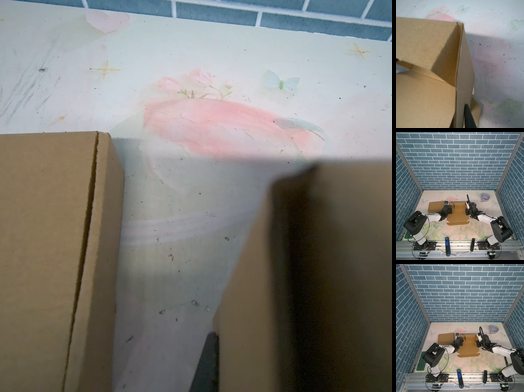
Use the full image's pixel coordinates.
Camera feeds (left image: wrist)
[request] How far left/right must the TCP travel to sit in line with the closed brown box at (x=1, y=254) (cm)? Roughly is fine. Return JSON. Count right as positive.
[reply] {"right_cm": -11}
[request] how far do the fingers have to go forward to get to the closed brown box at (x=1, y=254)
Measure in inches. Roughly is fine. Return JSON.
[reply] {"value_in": 1}
